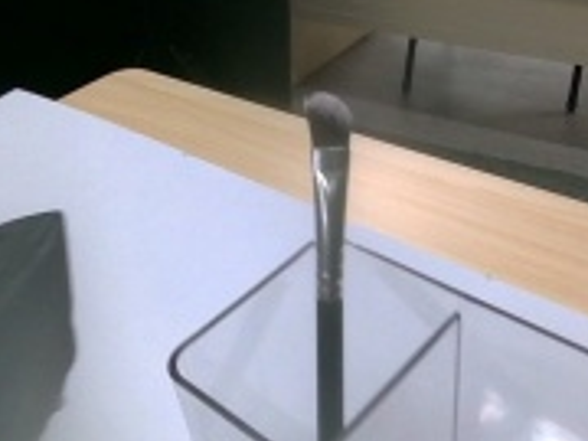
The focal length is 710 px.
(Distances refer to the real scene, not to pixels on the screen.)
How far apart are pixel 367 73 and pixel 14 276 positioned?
6.531ft

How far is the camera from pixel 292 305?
19.1cm

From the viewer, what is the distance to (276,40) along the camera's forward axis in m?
1.364

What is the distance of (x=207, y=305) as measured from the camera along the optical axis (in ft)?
1.062

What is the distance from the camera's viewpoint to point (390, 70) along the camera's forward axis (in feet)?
6.576

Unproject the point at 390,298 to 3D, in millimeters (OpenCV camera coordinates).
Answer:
(25, 20, 184)

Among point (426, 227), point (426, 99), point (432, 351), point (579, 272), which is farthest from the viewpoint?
point (426, 99)

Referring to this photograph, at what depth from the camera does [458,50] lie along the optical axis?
6.656ft

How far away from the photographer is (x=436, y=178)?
0.422 m

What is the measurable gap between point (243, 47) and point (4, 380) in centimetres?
132.4

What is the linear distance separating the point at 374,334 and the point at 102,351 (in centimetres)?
16.0

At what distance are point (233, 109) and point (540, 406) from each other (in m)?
0.390

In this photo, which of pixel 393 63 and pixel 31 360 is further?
pixel 393 63

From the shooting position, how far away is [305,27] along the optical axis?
1.900 m

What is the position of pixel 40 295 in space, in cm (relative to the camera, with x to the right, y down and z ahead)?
(-3.1, 0.9, 8.6)

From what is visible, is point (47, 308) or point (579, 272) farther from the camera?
point (579, 272)

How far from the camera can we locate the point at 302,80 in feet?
6.581

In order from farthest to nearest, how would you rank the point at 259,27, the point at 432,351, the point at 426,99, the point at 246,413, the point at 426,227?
the point at 426,99
the point at 259,27
the point at 426,227
the point at 246,413
the point at 432,351

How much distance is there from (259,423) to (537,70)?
188.6 centimetres

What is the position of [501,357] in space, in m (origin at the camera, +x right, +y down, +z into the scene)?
(0.049, 0.033, 0.170)

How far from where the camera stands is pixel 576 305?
1.073ft

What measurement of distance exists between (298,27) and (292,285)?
176.2cm

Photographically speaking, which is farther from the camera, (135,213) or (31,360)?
(135,213)
